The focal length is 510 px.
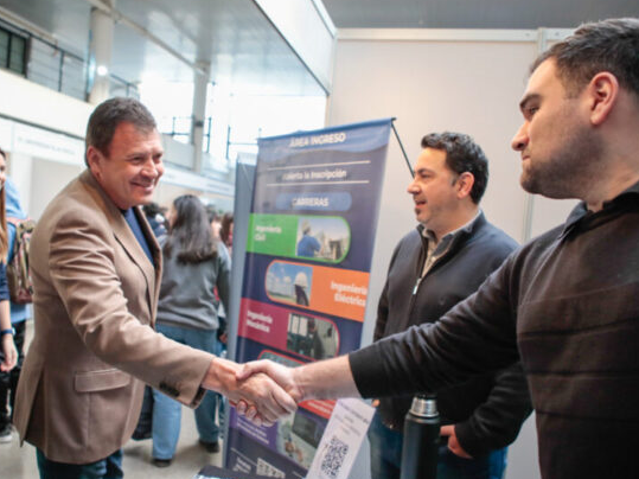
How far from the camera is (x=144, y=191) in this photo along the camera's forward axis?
161 centimetres

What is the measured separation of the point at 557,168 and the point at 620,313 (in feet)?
0.97

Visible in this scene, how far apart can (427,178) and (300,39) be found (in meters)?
1.45

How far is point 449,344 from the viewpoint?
125 cm

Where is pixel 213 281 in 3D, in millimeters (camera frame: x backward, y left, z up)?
(-3224, 679, -271)

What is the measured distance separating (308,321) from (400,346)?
112 cm

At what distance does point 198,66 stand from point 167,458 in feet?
32.2

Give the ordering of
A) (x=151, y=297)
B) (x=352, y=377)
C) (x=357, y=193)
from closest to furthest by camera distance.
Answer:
(x=352, y=377), (x=151, y=297), (x=357, y=193)

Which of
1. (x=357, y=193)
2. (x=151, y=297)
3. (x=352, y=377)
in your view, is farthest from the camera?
(x=357, y=193)

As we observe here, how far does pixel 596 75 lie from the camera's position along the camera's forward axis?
0.91 m

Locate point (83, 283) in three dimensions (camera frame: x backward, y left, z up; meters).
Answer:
(-1.34, 0.64, -0.12)

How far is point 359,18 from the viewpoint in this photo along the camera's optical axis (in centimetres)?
950

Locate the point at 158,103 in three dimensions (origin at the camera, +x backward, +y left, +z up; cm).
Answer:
(-1376, 440, 369)

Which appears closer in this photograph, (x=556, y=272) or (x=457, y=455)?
(x=556, y=272)

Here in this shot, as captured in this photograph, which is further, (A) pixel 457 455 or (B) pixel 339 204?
(B) pixel 339 204

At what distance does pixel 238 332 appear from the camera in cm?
275

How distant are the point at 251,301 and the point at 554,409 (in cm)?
198

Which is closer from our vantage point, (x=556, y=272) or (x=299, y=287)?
(x=556, y=272)

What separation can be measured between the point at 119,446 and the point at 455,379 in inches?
41.6

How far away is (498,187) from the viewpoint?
269 centimetres

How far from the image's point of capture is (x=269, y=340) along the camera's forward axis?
2583 mm

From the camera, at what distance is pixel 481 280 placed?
1.79m

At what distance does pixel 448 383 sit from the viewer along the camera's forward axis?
127 cm
